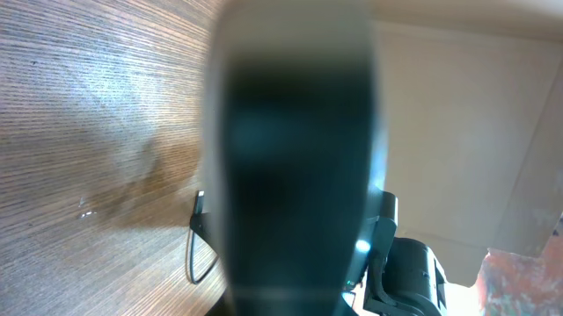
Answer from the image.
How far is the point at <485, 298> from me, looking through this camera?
It's roughly 238.5 centimeters from the lens.
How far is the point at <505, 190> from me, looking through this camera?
It's roughly 87.2 centimeters from the lens.
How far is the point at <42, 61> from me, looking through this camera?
It's roughly 15.3 centimeters from the lens.
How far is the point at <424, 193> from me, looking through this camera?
It's roughly 93.8 centimeters from the lens.
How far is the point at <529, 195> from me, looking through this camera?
It's roughly 86.1 centimeters from the lens.
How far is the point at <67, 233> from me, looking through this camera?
It's roughly 19.3 centimeters from the lens.
